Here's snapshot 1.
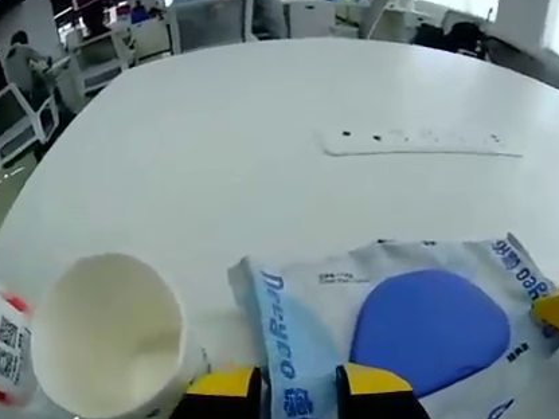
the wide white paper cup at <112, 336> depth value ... 11.4 centimeters.
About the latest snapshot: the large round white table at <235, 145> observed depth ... 29.9 centimeters.
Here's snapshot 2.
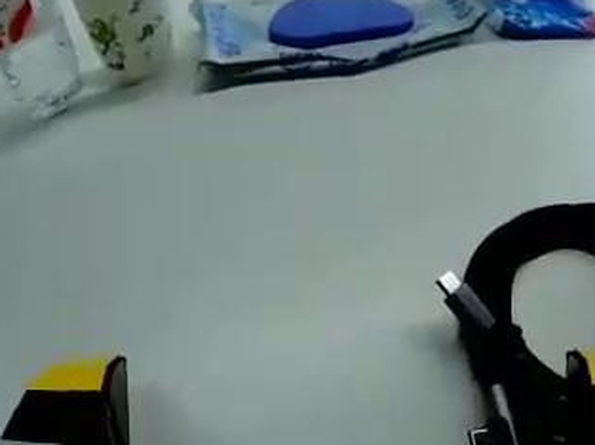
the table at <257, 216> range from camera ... 17.7 centimeters.
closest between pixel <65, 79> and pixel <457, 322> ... Pixel <457, 322>.
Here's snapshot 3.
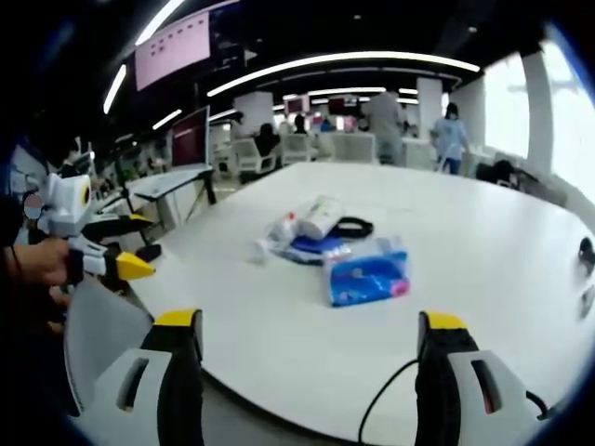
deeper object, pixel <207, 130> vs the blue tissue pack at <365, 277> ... Pixel <207, 130>.
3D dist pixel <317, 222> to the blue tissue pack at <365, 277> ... 14.8 centimeters.
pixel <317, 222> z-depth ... 39.1 centimeters.
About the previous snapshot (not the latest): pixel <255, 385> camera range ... 13.2 centimeters.
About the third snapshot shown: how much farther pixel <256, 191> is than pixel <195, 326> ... 71.7 centimeters.
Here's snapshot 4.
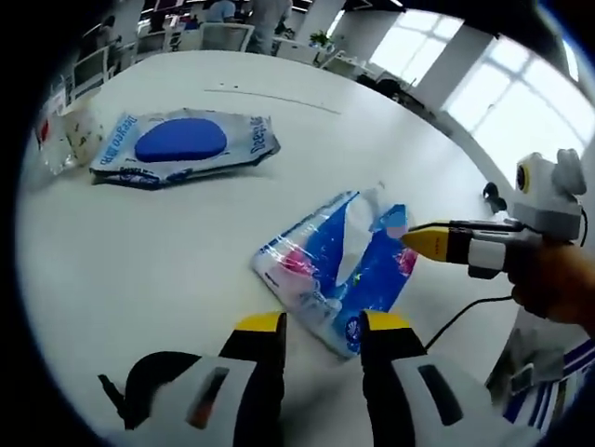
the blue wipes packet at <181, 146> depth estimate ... 15.3 centimeters.
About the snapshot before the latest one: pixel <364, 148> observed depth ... 184.0 centimeters.
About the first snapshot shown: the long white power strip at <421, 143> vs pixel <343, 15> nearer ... The long white power strip at <421, 143>.
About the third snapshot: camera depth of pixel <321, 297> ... 29.9 centimeters.
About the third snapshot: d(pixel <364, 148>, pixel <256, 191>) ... 147.2 centimeters.
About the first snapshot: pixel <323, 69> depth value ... 47.9 centimeters.
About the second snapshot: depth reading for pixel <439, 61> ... 24.4 centimeters.
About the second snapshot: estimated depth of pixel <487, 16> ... 26.4 centimeters.
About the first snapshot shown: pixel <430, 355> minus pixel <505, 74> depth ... -51.6 centimeters.
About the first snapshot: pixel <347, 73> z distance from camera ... 46.3 centimeters.
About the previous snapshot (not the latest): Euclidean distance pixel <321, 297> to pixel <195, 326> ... 23.9 centimeters.
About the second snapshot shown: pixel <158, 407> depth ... 12.8 centimeters.
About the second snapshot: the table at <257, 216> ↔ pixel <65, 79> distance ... 18.7 centimeters.
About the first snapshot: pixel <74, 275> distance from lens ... 9.8 centimeters.
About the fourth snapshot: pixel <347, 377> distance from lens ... 11.4 centimeters.
